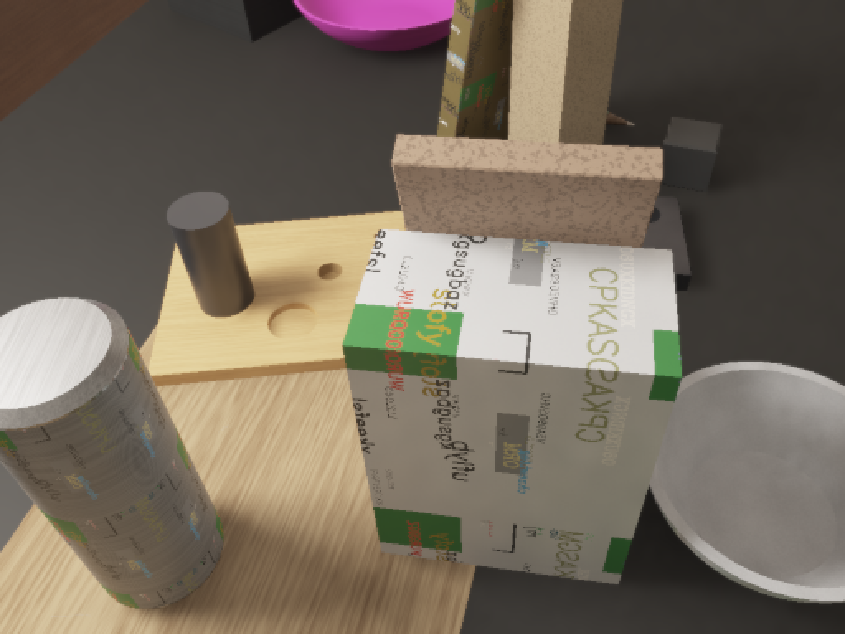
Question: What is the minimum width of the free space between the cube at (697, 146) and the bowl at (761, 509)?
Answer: 17.3 cm

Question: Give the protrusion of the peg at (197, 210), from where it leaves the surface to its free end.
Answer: 6.2 cm

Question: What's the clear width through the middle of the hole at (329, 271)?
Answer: 1.4 cm

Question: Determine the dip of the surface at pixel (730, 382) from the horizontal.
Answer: 69°

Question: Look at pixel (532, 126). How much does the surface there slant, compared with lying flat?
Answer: 90°

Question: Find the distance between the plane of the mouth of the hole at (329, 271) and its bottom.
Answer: 0.8 cm

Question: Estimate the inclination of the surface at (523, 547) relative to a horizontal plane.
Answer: 90°

